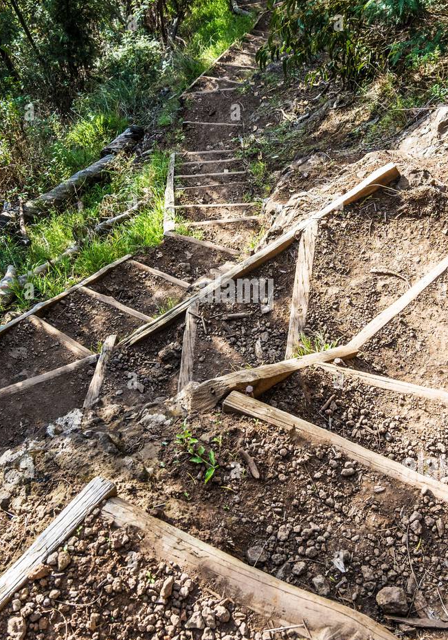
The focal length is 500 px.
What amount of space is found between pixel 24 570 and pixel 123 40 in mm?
10154

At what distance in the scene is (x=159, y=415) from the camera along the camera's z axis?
2.51 m

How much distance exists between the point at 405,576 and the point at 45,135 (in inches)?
348

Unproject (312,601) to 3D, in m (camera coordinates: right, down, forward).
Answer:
(0.30, 0.96, 1.70)

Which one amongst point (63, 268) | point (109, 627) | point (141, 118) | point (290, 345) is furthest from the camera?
point (141, 118)

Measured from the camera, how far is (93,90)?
33.2 ft

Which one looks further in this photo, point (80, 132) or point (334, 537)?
point (80, 132)

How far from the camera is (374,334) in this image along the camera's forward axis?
3.03 metres

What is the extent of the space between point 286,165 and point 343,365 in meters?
4.05

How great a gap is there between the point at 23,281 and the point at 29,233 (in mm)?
1375

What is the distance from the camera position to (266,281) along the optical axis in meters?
3.72

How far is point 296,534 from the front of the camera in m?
2.03

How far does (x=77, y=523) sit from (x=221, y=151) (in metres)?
6.60

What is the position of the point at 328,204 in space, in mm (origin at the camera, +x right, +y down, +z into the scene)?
(844, -930, 4042)

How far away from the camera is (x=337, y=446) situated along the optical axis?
231 centimetres

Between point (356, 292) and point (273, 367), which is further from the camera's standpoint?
point (356, 292)

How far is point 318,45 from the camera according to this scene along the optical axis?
5921 mm

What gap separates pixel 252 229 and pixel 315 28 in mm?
2666

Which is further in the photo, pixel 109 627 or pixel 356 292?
pixel 356 292

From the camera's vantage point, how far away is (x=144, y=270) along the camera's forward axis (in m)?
5.26

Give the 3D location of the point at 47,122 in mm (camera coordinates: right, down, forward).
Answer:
(-3124, -3500, 9035)

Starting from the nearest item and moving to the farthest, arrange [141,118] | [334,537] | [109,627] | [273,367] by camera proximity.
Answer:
[109,627], [334,537], [273,367], [141,118]

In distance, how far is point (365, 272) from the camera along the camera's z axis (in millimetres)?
3523
